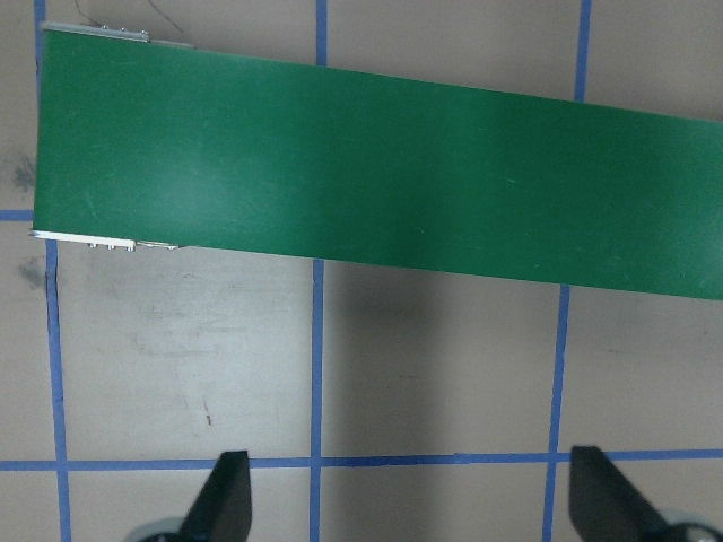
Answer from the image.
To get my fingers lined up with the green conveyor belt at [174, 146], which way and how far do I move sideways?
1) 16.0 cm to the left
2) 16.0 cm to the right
1
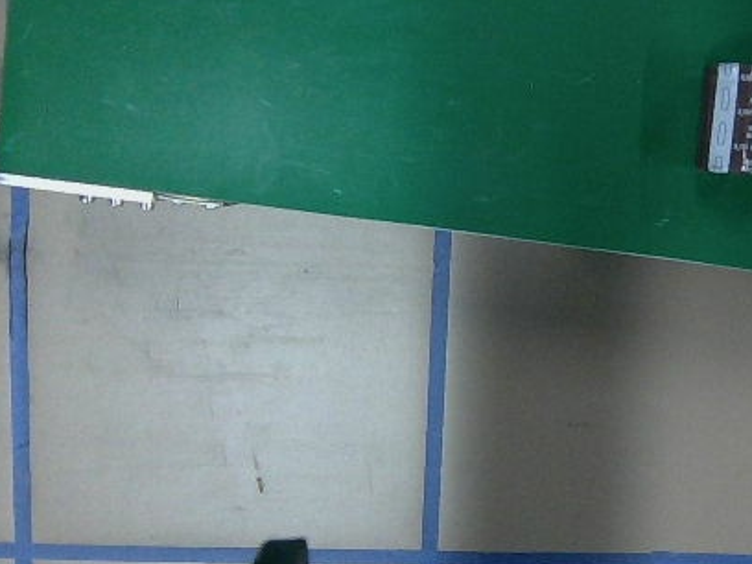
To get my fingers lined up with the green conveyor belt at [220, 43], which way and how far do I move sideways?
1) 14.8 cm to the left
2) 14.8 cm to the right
1
